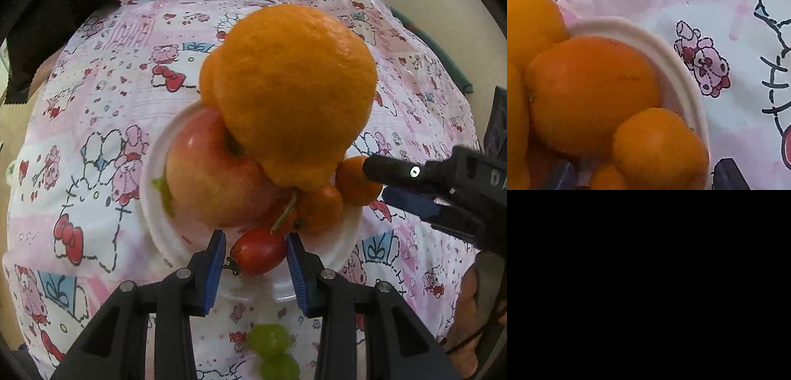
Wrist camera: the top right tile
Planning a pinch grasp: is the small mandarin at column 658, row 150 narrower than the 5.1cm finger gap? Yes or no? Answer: yes
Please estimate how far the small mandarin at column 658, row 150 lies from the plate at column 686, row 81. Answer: about 5.4cm
